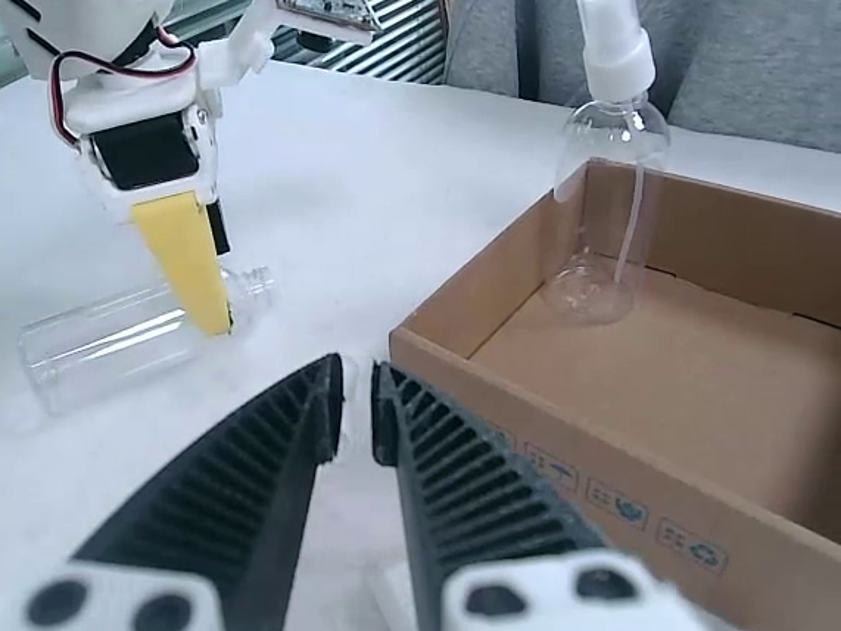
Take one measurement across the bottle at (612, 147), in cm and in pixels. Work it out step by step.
True size: about 4.1 cm
Opposite edges: (562, 140), (666, 155)
Apparent size = sqrt((666 - 562)^2 + (155 - 140)^2) = 105 px
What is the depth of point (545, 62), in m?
0.51
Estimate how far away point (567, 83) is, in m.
0.51
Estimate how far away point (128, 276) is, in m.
0.36
